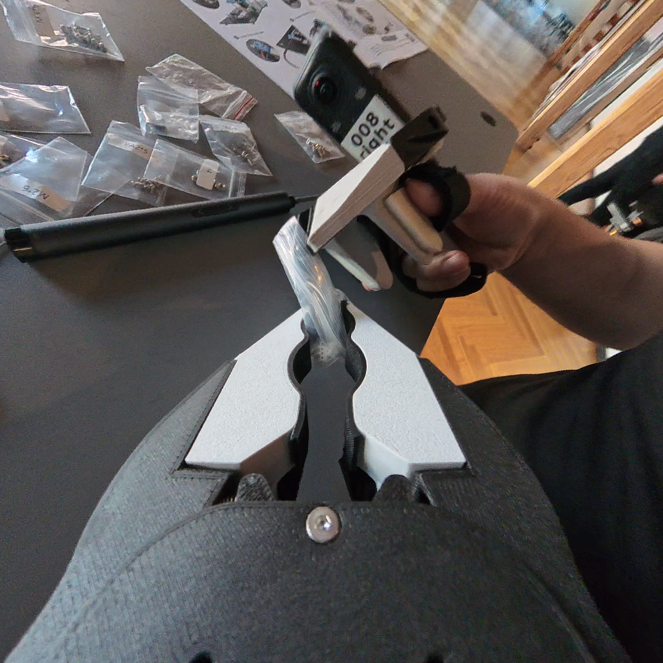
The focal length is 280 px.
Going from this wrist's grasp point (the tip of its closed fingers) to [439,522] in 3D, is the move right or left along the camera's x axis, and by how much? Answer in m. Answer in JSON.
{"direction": "right", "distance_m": 0.020}

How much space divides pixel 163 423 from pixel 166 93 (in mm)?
268

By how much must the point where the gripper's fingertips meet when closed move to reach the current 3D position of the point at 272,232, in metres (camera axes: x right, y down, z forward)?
(-0.043, -0.060, 0.055)

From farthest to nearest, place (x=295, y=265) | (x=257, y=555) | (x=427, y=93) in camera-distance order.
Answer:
(x=427, y=93) > (x=295, y=265) > (x=257, y=555)

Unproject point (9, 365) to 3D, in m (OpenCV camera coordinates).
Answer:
(-0.141, 0.015, 0.122)

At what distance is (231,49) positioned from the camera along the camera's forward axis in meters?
0.28

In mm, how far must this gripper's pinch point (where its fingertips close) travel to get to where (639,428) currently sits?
185

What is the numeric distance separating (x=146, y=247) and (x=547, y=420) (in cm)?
28.9

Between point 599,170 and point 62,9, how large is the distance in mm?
6114

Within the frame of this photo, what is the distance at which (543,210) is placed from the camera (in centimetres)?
18.9

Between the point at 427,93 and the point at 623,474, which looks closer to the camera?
the point at 623,474

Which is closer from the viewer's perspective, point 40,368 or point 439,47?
point 40,368

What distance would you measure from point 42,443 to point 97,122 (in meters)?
0.20

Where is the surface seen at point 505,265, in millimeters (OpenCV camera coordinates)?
(126, -48, 202)

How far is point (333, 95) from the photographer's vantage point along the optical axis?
193mm

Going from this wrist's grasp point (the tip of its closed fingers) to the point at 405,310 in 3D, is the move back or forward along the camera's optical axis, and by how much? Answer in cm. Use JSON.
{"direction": "forward", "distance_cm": 7.7}

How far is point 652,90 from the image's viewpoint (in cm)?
151.9

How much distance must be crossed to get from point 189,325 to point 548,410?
0.25 meters

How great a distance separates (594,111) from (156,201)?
6.56 metres

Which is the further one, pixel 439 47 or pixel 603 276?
pixel 439 47

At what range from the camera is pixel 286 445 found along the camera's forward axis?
0.07 m

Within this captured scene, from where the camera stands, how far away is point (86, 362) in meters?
0.13

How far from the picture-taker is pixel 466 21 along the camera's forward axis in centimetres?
479.3

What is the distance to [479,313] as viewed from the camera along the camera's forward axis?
6.514ft

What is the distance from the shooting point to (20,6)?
0.19 meters

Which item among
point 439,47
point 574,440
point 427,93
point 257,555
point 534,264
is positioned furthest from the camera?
point 439,47

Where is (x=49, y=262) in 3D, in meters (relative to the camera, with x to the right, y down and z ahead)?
(-0.145, -0.036, 0.143)
